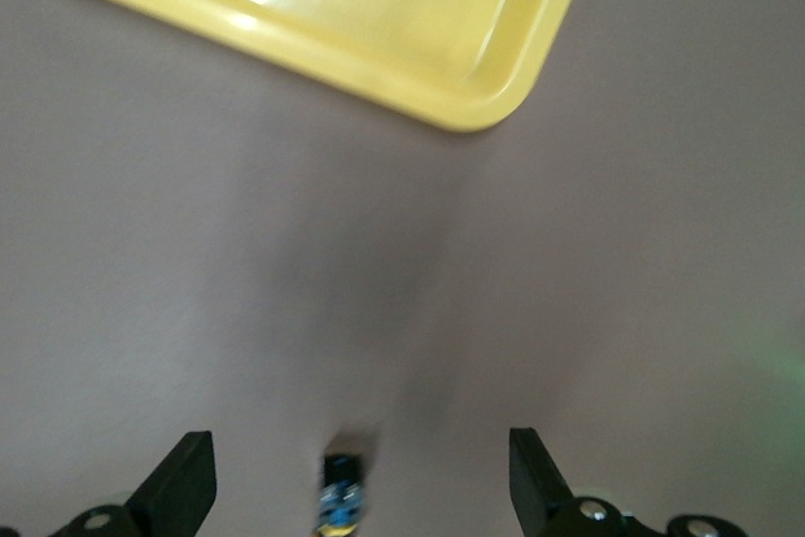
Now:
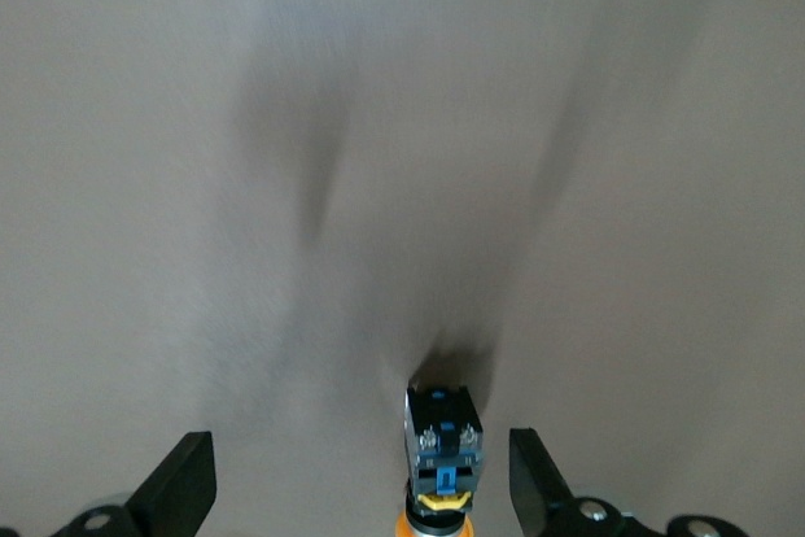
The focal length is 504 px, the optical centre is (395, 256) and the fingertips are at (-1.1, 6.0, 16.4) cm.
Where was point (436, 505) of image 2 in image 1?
[332, 533]
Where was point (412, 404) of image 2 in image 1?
[326, 463]
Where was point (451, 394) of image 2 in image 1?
[350, 461]
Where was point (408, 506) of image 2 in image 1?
[315, 532]
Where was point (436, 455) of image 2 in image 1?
[337, 500]
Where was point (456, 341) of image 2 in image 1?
[355, 428]
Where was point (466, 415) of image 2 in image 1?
[357, 476]
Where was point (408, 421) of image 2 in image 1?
[322, 475]
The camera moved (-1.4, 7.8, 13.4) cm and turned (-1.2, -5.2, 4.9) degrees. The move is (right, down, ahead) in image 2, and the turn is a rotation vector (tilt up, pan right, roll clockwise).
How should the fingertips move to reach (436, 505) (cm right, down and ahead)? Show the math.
In image 1: (332, 533)
Lens distortion: small
Without the rotation = (332, 533) rotated by (1.2, 5.2, -4.9) degrees = (401, 520)
Disparity in x = 401 - 436 = -35 px
Pixels from centre = 401 - 395 = 6 px
Depth = (focal length · move right - pixels from centre · move ahead) / disparity = (504 · (-1.4) - 6 · 13.4) / (-35) = (-705.6 - 80.4) / (-35) = -786 / (-35) = 22.5 cm
Right of the camera = (x - centre x) · depth / focal length = (436 - 395) · 22.5 / 504 = 1.8 cm
Down from the camera = (y - centre y) · depth / focal length = (505 - 256) · 22.5 / 504 = 11.1 cm
From the fingertips = (right, down, depth) - fingertips = (1.8, 11.1, 22.5) - (-1.1, 6.0, 16.4) = (2.9, 5.1, 6.1) cm
Between the fingers? no
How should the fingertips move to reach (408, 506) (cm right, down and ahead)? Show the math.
In image 1: (315, 532)
Lens distortion: small, but the parallax is too slight for a reliable depth
Estimated depth ≈ 23.7 cm
Right of the camera = (x - centre x) · depth / focal length = (408 - 395) · 23.7 / 504 = 0.6 cm
Down from the camera = (y - centre y) · depth / focal length = (506 - 256) · 23.7 / 504 = 11.8 cm
From the fingertips = (right, down, depth) - fingertips = (0.6, 11.8, 23.7) - (-1.1, 6.0, 16.4) = (1.7, 5.8, 7.3) cm
Between the fingers? no
